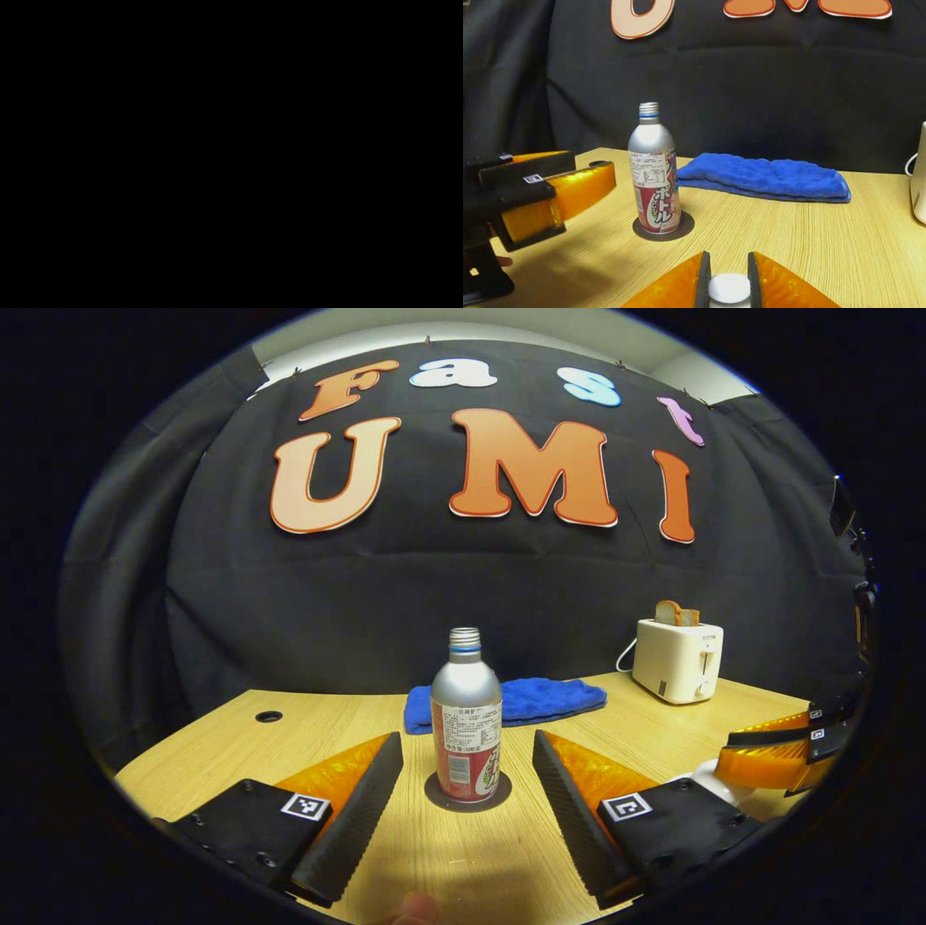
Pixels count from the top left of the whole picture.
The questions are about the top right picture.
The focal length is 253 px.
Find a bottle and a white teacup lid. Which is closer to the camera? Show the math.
Bottle: at (653, 172), depth ≈ 29.6 cm
White teacup lid: at (729, 291), depth ≈ 11.1 cm
Depths: 11.1 < 29.6
Closer to the camera: white teacup lid
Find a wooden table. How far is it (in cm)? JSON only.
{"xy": [889, 266], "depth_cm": 22.9}
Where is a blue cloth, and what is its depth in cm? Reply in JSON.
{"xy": [763, 178], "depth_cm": 48.3}
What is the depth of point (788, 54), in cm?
50.7
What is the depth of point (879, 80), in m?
0.44
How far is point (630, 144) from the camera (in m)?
0.29
